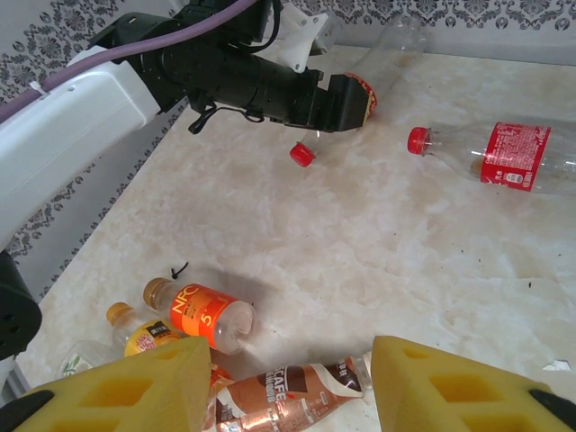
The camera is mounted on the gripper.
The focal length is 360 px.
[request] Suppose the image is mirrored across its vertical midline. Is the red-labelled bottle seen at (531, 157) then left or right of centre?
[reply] left
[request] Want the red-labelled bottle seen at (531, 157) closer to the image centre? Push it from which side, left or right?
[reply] right
